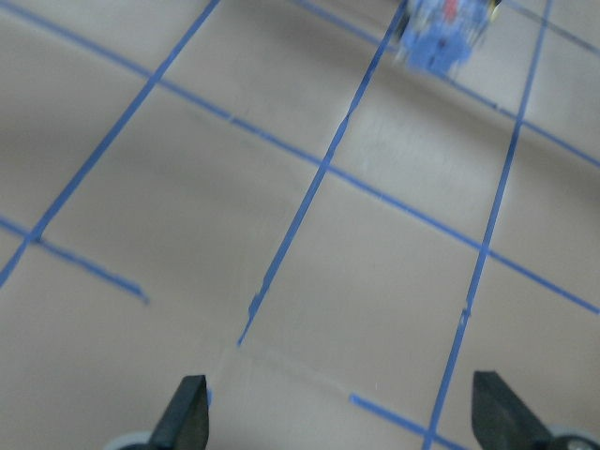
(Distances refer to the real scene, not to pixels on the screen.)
the spot at pixel (231, 159) distance from the spot at pixel (387, 368): 30.8 cm
the spot at pixel (231, 159) camera depth: 53.1 cm
distance from the spot at pixel (544, 250) to the spot at pixel (91, 292): 57.1 cm
